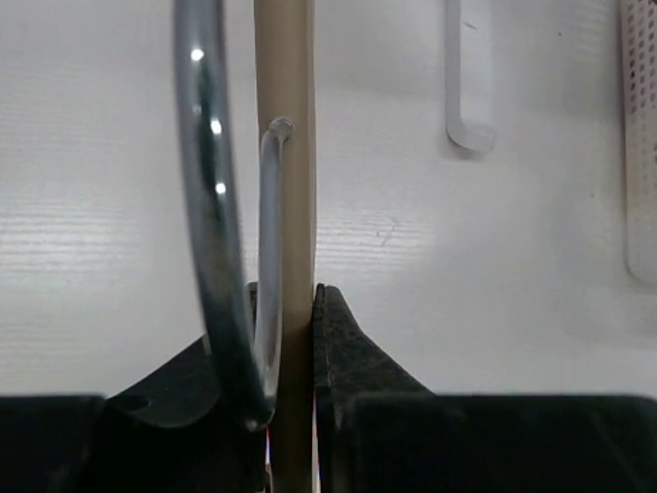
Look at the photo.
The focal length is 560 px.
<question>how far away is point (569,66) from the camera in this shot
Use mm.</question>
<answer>Maybe 481mm.</answer>
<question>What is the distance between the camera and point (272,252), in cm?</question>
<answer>11cm or so.</answer>
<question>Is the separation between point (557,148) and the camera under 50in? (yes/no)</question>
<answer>yes</answer>
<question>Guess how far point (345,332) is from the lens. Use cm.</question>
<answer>Roughly 11cm from the viewpoint.</answer>
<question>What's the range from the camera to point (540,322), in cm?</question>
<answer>Looks like 44cm.</answer>
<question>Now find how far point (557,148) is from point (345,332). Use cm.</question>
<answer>Roughly 42cm.</answer>
